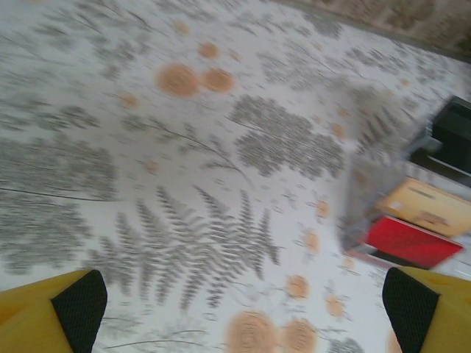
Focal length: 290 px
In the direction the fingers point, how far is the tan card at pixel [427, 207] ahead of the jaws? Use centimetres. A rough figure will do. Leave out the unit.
14

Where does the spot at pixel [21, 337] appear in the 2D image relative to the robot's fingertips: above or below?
Below

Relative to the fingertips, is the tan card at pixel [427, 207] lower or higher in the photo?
Higher

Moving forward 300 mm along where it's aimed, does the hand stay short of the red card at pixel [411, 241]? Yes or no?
No

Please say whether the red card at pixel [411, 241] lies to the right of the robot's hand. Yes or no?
Yes

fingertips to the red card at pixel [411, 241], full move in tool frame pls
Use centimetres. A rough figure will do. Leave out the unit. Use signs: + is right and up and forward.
[15, -9, 13]

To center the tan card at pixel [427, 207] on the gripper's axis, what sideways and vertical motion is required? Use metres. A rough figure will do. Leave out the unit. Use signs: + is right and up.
[0.16, -0.06]

